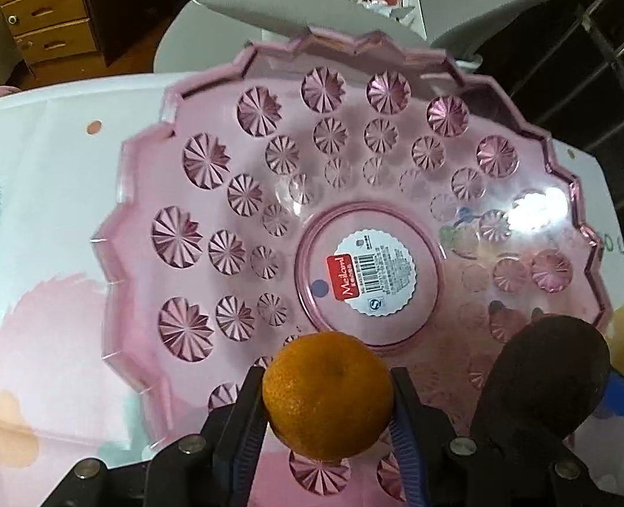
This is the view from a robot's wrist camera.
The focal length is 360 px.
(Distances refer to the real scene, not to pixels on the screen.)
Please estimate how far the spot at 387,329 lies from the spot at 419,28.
475 millimetres
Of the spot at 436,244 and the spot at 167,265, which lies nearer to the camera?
the spot at 167,265
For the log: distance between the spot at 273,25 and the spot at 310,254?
207 millimetres
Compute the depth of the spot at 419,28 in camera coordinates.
451 millimetres
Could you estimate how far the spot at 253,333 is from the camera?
172 millimetres
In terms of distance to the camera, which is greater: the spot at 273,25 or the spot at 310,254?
the spot at 273,25
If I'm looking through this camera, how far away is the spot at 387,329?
201 millimetres
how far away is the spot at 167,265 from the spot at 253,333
54 millimetres
